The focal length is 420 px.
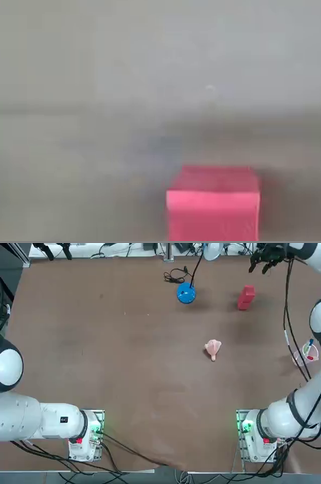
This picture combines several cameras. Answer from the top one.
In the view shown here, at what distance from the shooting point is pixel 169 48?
38.5 cm

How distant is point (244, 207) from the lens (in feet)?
0.842

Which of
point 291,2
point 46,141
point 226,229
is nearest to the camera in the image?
point 226,229

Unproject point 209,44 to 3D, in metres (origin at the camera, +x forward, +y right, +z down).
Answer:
(0.378, 0.045, -0.069)

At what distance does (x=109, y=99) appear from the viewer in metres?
0.399

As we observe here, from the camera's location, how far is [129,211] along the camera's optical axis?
40.3cm

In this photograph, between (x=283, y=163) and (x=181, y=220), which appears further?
(x=283, y=163)

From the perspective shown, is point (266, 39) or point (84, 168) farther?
point (84, 168)

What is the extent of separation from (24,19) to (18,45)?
0.025 meters

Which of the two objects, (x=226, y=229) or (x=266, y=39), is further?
(x=266, y=39)

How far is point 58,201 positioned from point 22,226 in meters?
0.046

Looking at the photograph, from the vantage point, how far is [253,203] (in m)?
0.256

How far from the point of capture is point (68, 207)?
0.414 meters

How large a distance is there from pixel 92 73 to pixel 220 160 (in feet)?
0.474

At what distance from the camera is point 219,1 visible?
0.374 metres

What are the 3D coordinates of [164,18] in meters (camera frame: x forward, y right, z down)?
(0.384, 0.004, -0.093)

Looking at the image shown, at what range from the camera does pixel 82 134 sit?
1.334 feet

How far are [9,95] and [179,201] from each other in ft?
0.761

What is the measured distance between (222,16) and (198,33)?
0.026 metres

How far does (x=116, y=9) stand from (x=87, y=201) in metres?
0.185

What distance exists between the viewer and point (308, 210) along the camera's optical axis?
371 mm

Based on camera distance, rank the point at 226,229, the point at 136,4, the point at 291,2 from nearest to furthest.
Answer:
the point at 226,229, the point at 291,2, the point at 136,4

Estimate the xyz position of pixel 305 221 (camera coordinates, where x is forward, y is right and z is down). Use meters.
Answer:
(0.372, 0.134, 0.093)
